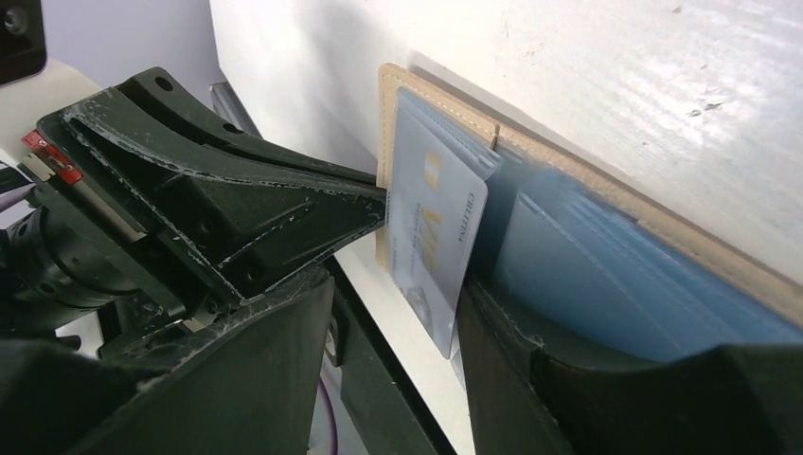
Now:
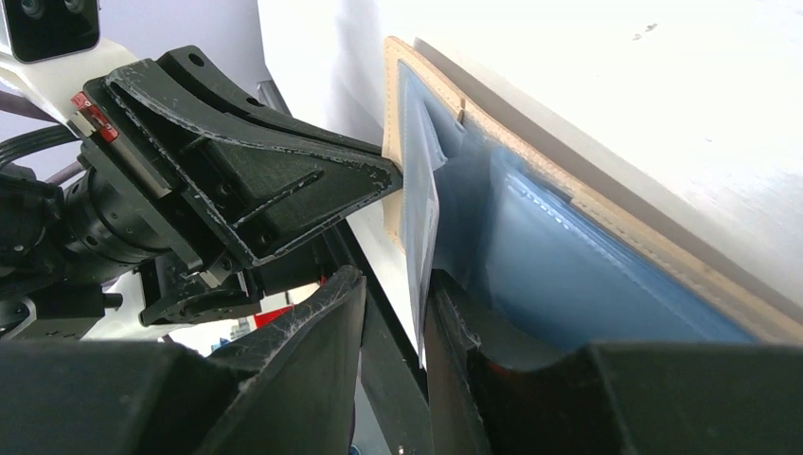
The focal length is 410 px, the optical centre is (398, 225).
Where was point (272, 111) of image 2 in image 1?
[252, 138]
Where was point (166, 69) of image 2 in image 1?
[132, 98]
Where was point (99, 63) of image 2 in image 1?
[49, 91]
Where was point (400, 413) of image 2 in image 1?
[389, 434]
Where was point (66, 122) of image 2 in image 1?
[17, 165]
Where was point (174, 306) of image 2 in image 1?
[139, 341]
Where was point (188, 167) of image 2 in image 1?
[165, 206]
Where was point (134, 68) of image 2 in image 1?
[98, 101]
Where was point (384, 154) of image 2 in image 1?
[380, 184]
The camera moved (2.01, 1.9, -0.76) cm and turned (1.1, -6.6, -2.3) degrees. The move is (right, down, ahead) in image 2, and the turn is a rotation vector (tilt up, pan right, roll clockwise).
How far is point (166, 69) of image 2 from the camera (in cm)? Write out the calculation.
Match in image 1: (132, 98)
Lens distortion: small
Without the rotation = (132, 98) rotated by (-1.1, 6.6, 2.3) degrees = (201, 105)
Disparity in y = 105 - 69 = 36 px
Pixels from centre = 105 - 225 = -120 px
Depth = (focal length * move down - pixels from centre * move ahead) / disparity = (410 * 1.9 - (-120) * (-0.76)) / 36 = (779 - 91.2) / 36 = 687.8 / 36 = 19.1 cm
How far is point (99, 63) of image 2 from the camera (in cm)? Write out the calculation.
Match in image 1: (49, 91)
Lens distortion: small
Without the rotation = (49, 91) rotated by (-1.1, 6.6, 2.3) degrees = (130, 99)
Disparity in y = 99 - 63 = 36 px
Pixels from centre = 99 - 225 = -126 px
Depth = (focal length * move down - pixels from centre * move ahead) / disparity = (410 * 1.9 - (-126) * (-0.76)) / 36 = (779 - 95.76) / 36 = 683.24 / 36 = 19.0 cm
